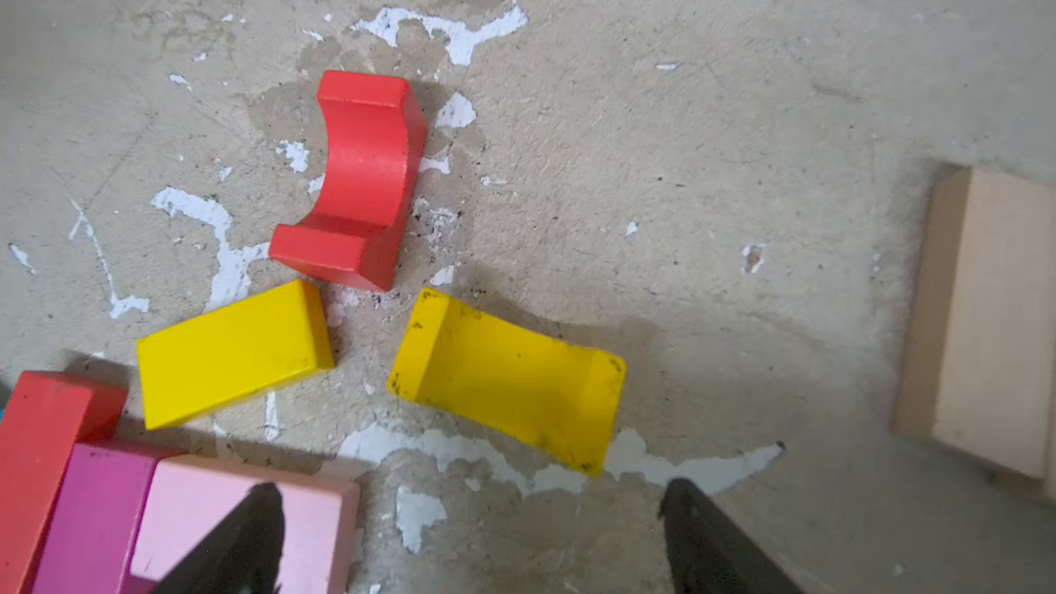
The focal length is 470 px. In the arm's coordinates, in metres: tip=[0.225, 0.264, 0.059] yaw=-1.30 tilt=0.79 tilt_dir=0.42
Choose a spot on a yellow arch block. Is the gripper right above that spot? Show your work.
Yellow arch block: at (542, 389)
Spot straight below the gripper: (488, 476)
Offset right in the image ≈ 0.018 m
Offset up in the image ≈ 0.023 m
Image right, in the arm's axes = (cos(yaw), sin(yaw)) = (cos(-1.30), sin(-1.30)) = (0.267, -0.964)
Image up, in the arm's axes = (-sin(yaw), cos(yaw)) = (0.964, 0.267)
Move = offset right · image right + offset up · image up = 0.018 · (0.267, -0.964) + 0.023 · (0.964, 0.267) = (0.027, -0.011) m
Goal = tip + move = (0.225, 0.264) + (0.027, -0.011) = (0.252, 0.253) m
Length of the move = √(0.027² + (-0.011)²) = 0.029 m
Lined up (within 0.02 m)? 0.029 ≥ 0.02, so no
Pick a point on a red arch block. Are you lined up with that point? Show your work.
Red arch block: at (344, 242)
Spot straight below the gripper: (488, 476)
Offset right in the image ≈ -0.038 m
Offset up in the image ≈ 0.062 m
Image right, in the arm's axes = (cos(yaw), sin(yaw)) = (cos(-1.30), sin(-1.30)) = (0.267, -0.964)
Image up, in the arm's axes = (-sin(yaw), cos(yaw)) = (0.964, 0.267)
Move = offset right · image right + offset up · image up = -0.038 · (0.267, -0.964) + 0.062 · (0.964, 0.267) = (0.050, 0.053) m
Goal = tip + move = (0.225, 0.264) + (0.050, 0.053) = (0.275, 0.317) m
Length of the move = √(0.050² + 0.053²) = 0.073 m
Lined up (within 0.02 m)? 0.073 ≥ 0.02, so no
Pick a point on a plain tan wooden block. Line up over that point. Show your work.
Plain tan wooden block: at (979, 354)
Spot straight below the gripper: (488, 476)
Offset right in the image ≈ 0.131 m
Offset up in the image ≈ 0.030 m
Image right, in the arm's axes = (cos(yaw), sin(yaw)) = (cos(-1.30), sin(-1.30)) = (0.267, -0.964)
Image up, in the arm's axes = (-sin(yaw), cos(yaw)) = (0.964, 0.267)
Move = offset right · image right + offset up · image up = 0.131 · (0.267, -0.964) + 0.030 · (0.964, 0.267) = (0.064, -0.118) m
Goal = tip + move = (0.225, 0.264) + (0.064, -0.118) = (0.289, 0.146) m
Length of the move = √(0.064² + (-0.118)²) = 0.134 m
Lined up before moving (within 0.02 m)? 0.134 ≥ 0.02, so no
